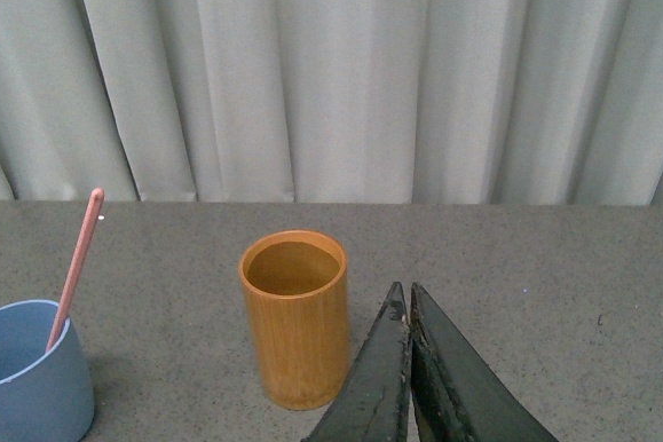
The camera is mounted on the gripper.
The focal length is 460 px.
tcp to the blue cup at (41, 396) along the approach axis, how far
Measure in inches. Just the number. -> 4.6
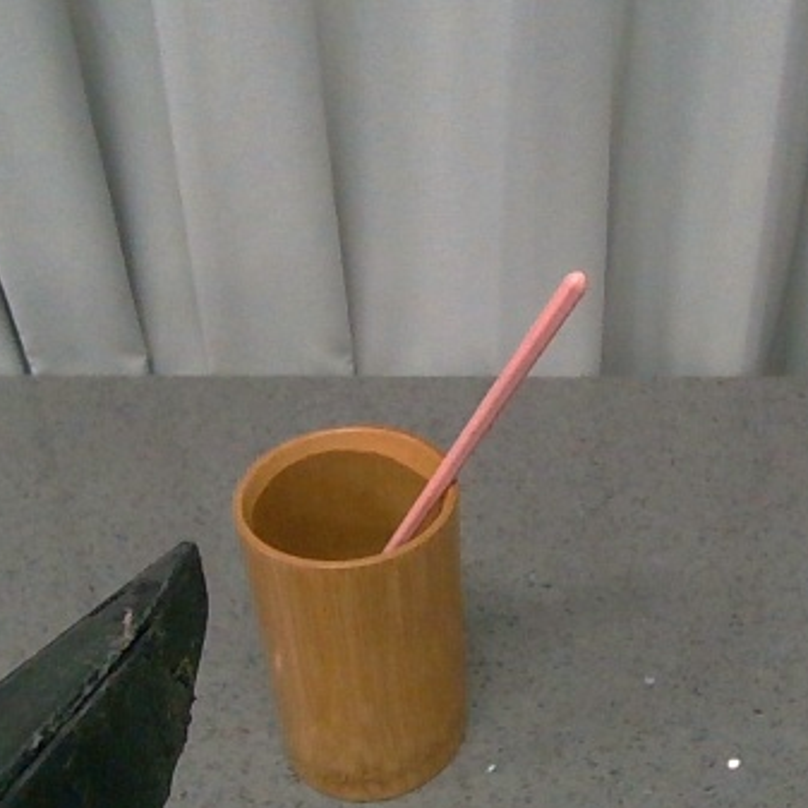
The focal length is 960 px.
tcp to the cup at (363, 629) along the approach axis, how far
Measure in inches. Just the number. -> 6.4
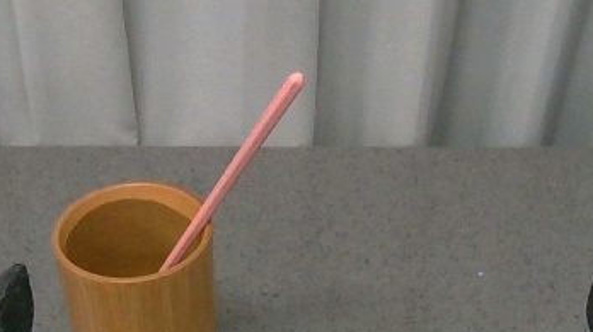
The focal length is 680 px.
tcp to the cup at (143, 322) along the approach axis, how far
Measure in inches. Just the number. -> 6.4
